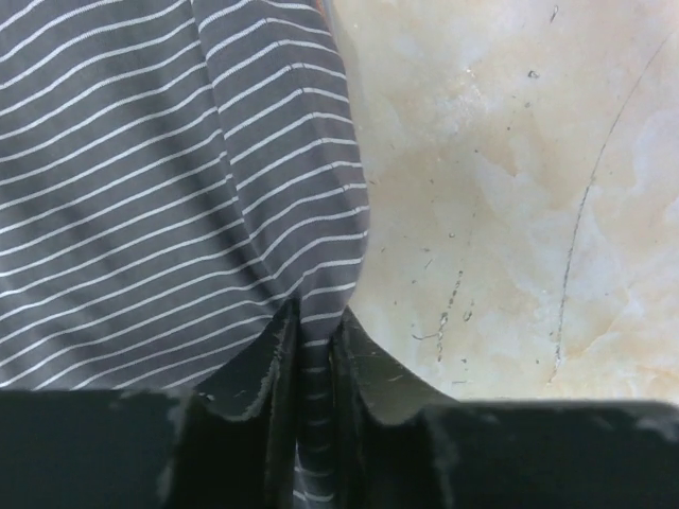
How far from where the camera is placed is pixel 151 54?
0.13 meters

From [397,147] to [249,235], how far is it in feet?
0.18

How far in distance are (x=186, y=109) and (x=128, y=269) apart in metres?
0.06

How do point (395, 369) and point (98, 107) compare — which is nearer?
point (395, 369)

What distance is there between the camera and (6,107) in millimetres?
137

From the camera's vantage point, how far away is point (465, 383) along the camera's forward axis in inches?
6.34

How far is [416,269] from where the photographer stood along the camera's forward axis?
0.501 feet

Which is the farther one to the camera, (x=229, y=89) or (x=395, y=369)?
(x=229, y=89)

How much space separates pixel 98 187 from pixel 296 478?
10.7 cm

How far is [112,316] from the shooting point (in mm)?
149

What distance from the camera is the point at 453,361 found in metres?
0.16

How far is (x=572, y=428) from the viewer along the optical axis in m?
0.03

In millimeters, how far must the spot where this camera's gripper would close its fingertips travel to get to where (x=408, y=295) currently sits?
32

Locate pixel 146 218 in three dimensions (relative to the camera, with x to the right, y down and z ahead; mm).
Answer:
(-62, -11, 143)

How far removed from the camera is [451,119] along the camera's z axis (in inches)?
5.65

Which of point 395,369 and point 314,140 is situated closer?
point 395,369

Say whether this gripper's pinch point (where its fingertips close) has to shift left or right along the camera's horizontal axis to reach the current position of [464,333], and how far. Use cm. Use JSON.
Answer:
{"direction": "right", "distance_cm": 5.0}

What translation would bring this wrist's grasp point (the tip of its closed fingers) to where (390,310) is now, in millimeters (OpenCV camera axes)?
(25, -1, 6)

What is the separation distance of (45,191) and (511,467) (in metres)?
0.16

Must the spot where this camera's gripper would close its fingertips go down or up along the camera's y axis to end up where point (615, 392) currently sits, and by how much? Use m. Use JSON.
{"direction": "down", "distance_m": 0.029}

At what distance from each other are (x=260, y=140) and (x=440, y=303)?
0.08 m

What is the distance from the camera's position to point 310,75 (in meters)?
0.13

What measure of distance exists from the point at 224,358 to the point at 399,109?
0.10m

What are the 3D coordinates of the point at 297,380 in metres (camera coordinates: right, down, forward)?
(-0.011, 0.033, 0.121)

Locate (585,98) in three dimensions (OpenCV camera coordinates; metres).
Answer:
(0.075, -0.048, 0.143)
